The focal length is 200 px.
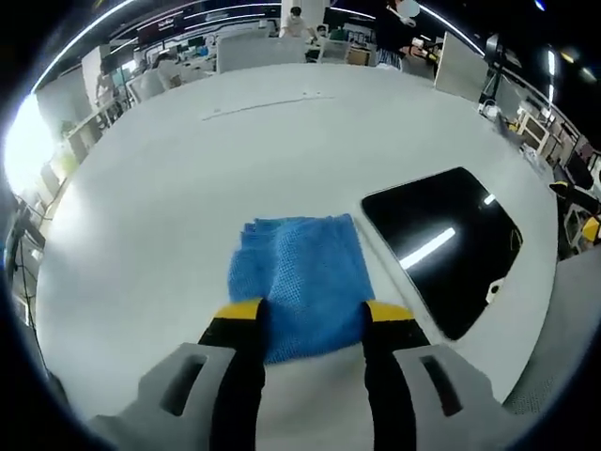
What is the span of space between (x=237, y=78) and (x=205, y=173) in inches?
24.58

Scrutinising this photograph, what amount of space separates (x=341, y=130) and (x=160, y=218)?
0.911 ft

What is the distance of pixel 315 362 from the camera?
104 millimetres

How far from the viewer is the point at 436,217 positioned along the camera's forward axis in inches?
7.05

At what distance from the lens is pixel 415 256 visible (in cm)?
15.1

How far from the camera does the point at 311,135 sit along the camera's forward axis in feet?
0.87

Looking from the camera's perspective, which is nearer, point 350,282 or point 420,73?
point 350,282

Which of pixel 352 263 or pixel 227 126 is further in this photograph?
pixel 227 126

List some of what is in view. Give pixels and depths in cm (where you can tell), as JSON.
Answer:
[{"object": "desk", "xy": [188, 188], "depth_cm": 20.3}, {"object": "blue cloth", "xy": [300, 282], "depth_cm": 12.3}, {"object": "mirror", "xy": [449, 246]}]

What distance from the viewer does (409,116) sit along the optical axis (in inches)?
14.49

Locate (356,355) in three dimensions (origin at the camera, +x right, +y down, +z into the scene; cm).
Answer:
(3.1, 8.6, 10.6)

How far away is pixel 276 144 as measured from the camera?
0.822 feet

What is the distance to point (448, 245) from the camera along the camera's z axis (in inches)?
6.20

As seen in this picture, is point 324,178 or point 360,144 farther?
point 360,144

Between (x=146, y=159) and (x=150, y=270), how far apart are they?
237 mm

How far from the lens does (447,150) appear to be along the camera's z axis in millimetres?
284

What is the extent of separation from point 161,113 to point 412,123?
0.68 metres

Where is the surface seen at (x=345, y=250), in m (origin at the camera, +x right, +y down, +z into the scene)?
(0.027, 0.020, 0.144)
